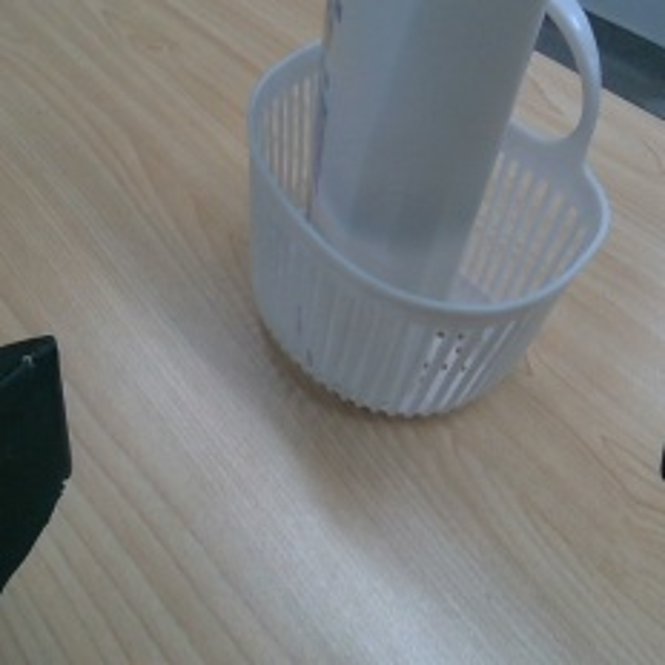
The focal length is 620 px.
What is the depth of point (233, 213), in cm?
32.0
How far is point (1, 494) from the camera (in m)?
0.072
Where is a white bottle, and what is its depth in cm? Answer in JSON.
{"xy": [428, 38], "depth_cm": 13.2}
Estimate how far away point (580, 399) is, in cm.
26.5
